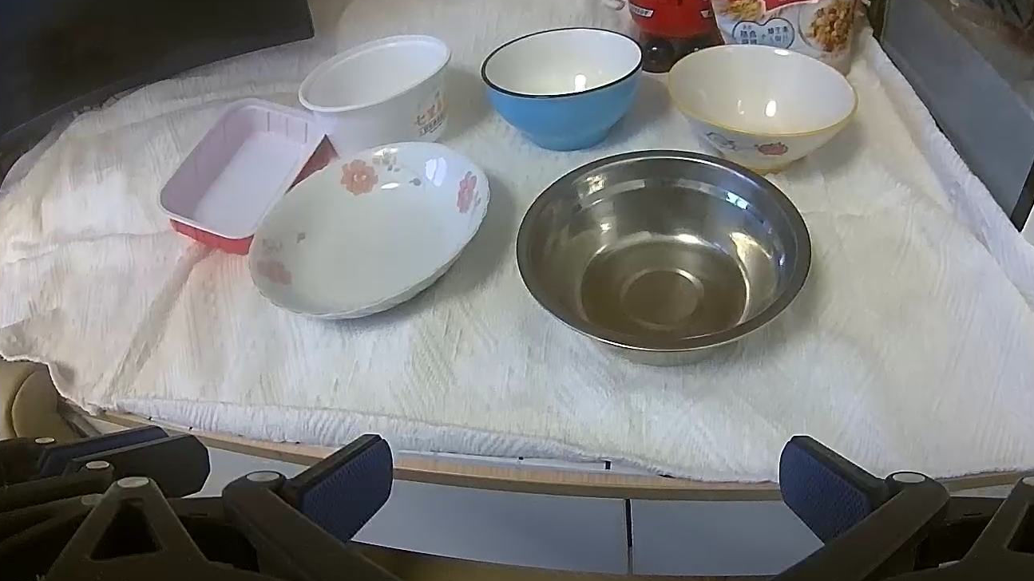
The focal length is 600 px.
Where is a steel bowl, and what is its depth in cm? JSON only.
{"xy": [667, 258], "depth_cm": 40.3}
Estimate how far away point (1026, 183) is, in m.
0.31
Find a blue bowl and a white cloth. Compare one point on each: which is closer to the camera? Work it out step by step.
Blue bowl: at (592, 96), depth: about 44.1 cm
White cloth: at (933, 345), depth: about 33.1 cm
Comparison: 33.1 < 44.1
Closer: white cloth
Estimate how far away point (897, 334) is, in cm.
34.1
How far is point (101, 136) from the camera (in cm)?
57.5
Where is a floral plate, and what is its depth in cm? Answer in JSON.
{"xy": [370, 230], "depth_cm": 45.0}
